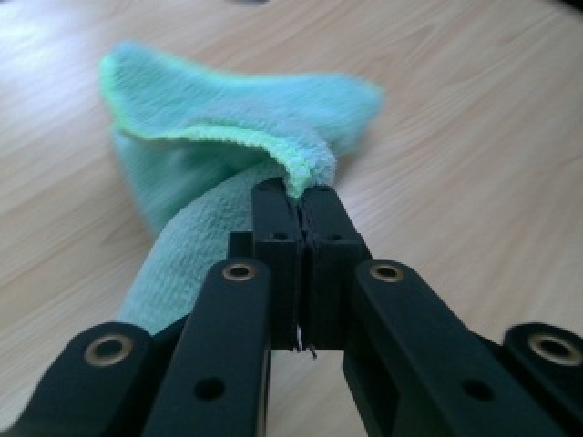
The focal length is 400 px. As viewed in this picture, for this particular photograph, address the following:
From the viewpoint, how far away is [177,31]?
288 millimetres

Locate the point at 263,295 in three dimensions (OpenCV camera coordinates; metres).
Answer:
(-0.005, 0.014, 0.070)

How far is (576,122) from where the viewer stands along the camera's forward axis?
0.319 m

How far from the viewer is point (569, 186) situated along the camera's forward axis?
0.916ft

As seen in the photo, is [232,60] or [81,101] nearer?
[81,101]

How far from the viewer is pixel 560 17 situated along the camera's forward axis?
15.87 inches

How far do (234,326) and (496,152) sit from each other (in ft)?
0.902

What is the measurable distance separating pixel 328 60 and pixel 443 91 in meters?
0.090

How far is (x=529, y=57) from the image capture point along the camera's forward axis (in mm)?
355

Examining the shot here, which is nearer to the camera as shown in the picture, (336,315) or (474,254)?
(336,315)

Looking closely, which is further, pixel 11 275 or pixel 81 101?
pixel 81 101

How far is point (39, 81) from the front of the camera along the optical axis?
9.41 inches

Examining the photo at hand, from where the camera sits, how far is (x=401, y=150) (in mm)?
266

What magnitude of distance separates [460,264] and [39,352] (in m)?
0.215

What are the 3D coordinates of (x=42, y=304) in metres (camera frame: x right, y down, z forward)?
(-0.113, 0.039, 0.171)

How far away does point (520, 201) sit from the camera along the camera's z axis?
262 millimetres

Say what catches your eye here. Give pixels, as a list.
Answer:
- green cloth (225, 155)

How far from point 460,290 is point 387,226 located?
5.1cm
